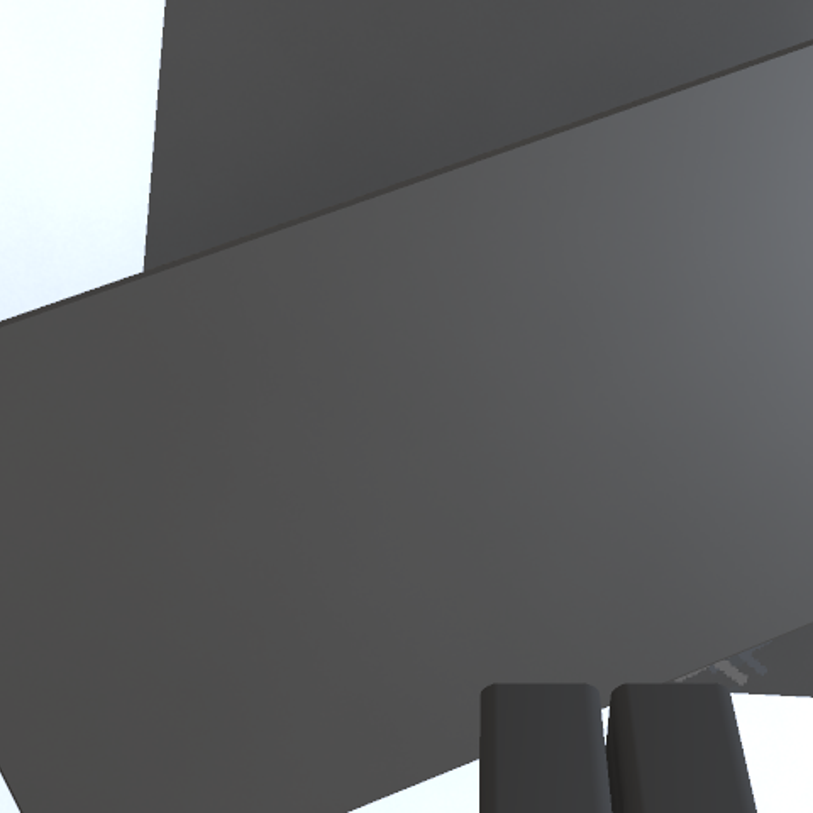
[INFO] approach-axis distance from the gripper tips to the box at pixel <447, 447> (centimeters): 9.3
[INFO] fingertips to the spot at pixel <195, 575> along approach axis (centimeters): 7.7
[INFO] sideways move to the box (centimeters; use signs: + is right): -1.7
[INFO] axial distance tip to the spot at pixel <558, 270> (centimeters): 10.9
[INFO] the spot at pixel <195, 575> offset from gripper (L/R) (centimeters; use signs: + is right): -6.2
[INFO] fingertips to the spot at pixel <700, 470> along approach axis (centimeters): 9.7
